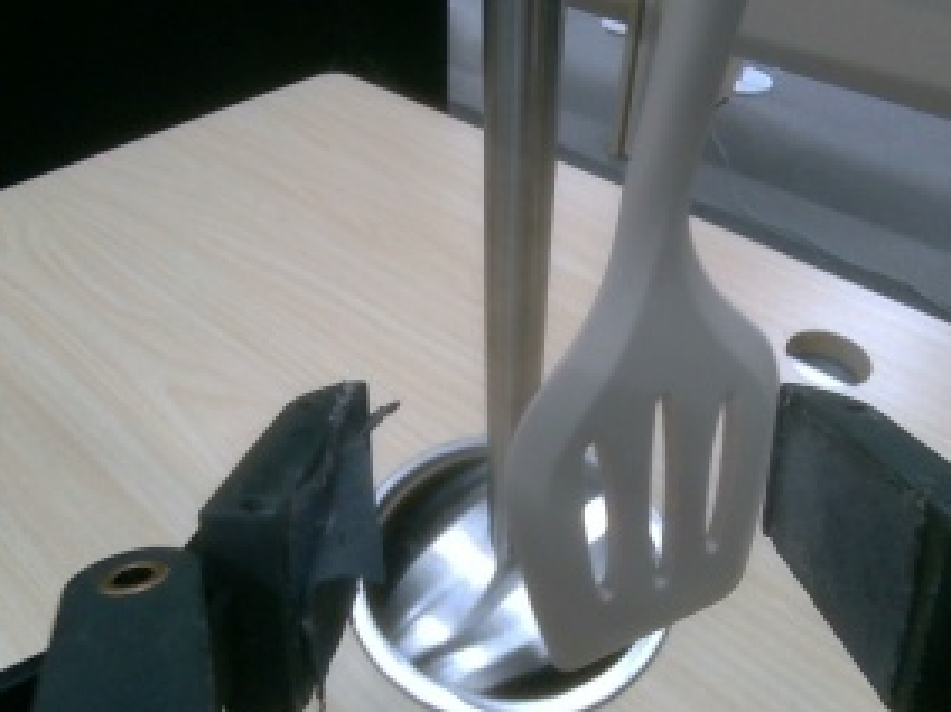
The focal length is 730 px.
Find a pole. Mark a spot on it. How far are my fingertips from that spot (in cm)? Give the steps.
Where the fingertips would meet: at (560, 425), depth ~ 11.2 cm
Pole: at (519, 233), depth ~ 18.8 cm
Forward = object depth - fingertip depth = 18.8 - 11.2 = 7.6 cm
Right of the fingertips ~ -0.5 cm
Down from the fingertips ~ -4.5 cm
Straight-line distance = sqrt(forward**2 + right**2 + down**2) = sqrt(7.6**2 + (-0.5)**2 + (-4.5)**2) = 8.8 cm
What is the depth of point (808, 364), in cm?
44.3
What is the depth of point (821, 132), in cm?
250.3
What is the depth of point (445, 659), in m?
0.290
